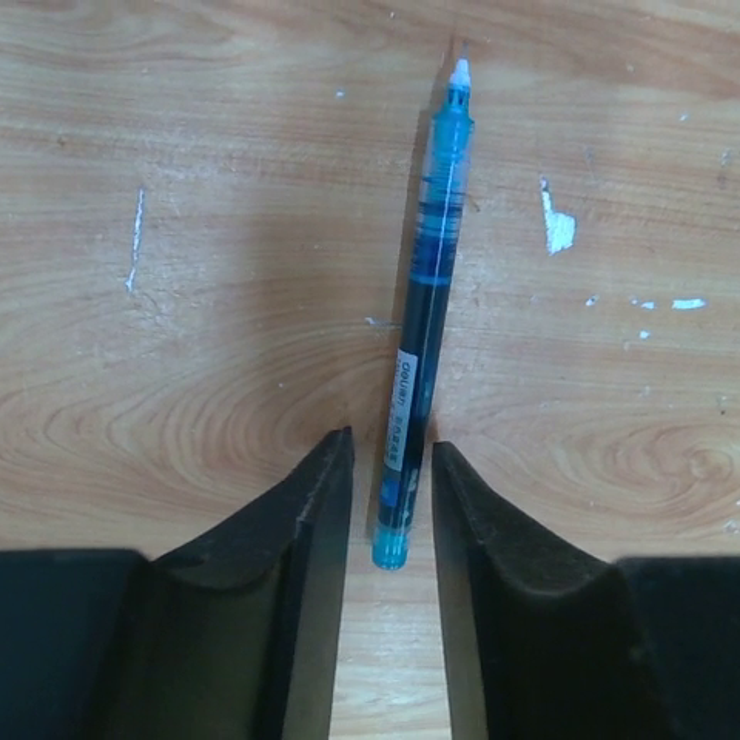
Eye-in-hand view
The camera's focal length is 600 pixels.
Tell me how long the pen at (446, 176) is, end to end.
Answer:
12.3 cm
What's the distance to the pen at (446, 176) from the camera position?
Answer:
12.7 cm
